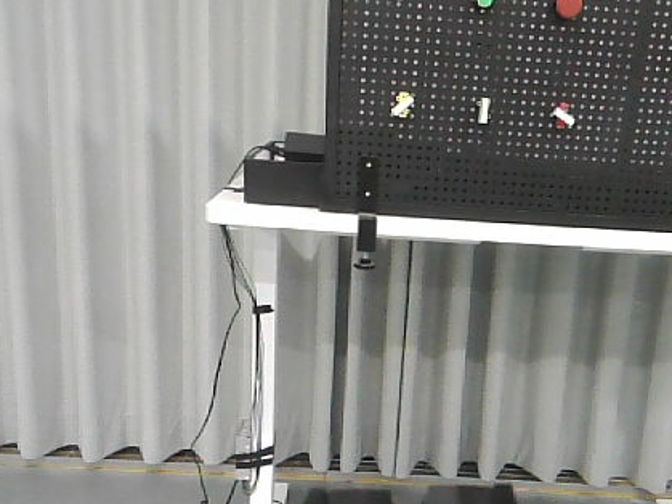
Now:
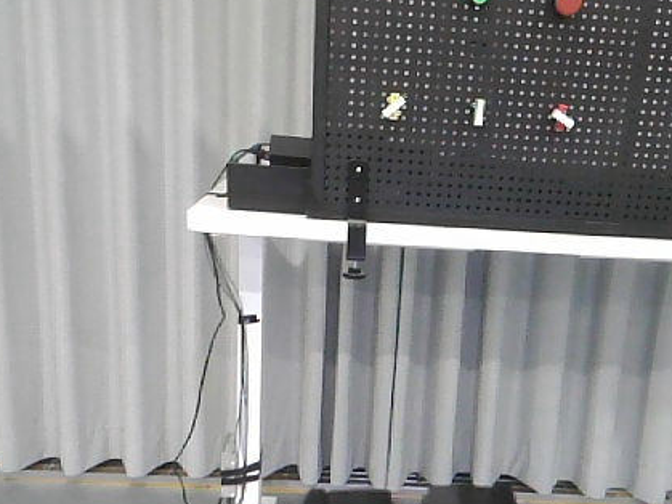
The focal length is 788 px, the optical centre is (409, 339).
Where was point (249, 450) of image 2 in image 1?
[263, 434]
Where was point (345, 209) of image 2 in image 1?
[356, 203]
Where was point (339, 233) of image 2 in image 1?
[350, 225]
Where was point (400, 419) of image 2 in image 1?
[408, 409]
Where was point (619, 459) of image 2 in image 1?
[622, 449]
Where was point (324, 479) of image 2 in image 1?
[334, 466]
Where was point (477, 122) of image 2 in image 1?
[482, 120]
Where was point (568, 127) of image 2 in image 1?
[569, 125]
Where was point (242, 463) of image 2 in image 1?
[257, 447]
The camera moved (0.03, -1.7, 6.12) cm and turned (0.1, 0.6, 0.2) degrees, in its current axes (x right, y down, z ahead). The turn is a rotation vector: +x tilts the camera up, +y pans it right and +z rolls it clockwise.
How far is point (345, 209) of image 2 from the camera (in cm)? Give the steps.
Same point in image 1: (356, 203)
Lens distortion: small
Corrected for the turn = (356, 203) rotated by (-0.1, -0.6, -0.2) degrees = (347, 205)
Disparity in y = 205 - 209 = -4 px, too small to triangulate
Depth ≈ 121.7 cm
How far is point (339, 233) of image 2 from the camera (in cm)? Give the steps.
Same point in image 1: (350, 225)
Lens distortion: small
Corrected for the turn = (350, 225) rotated by (-0.1, -0.6, -0.2) degrees = (341, 227)
Disparity in y = 227 - 233 = -6 px, too small to triangulate
Depth ≈ 119.9 cm
